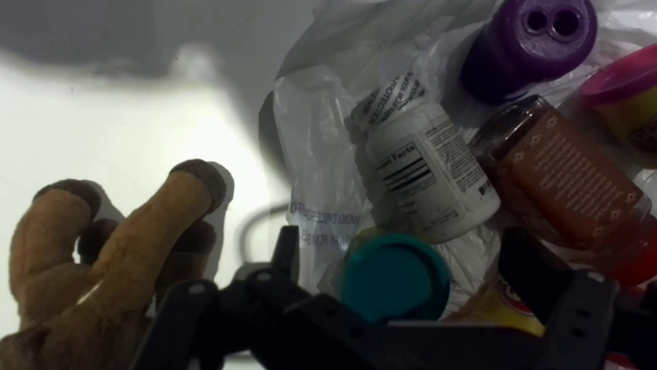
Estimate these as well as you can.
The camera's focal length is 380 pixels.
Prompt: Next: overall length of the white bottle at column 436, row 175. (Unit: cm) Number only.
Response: 8.2

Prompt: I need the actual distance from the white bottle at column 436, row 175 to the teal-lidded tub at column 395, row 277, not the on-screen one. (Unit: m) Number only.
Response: 0.052

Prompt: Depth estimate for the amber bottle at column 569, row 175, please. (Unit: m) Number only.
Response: 0.187

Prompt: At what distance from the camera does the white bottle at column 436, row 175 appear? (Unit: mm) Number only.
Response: 181

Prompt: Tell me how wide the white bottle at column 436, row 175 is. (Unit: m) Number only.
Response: 0.045

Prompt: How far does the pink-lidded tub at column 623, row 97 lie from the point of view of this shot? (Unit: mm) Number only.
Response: 194

